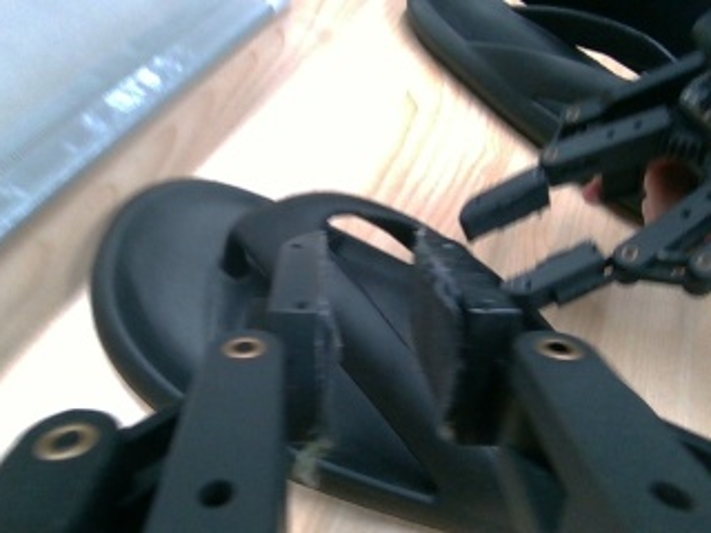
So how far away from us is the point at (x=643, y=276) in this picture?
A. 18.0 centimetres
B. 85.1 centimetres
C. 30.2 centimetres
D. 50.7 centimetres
A
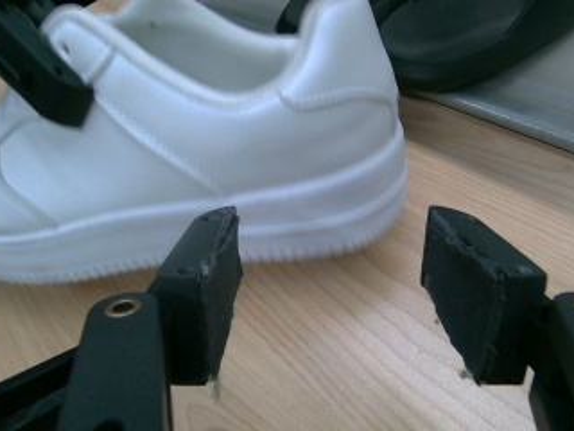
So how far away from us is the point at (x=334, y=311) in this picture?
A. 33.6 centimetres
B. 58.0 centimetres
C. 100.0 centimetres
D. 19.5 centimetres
D
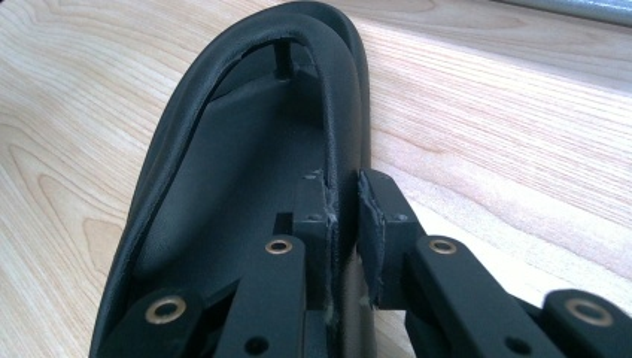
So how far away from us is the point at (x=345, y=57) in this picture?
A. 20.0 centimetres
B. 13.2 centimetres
B
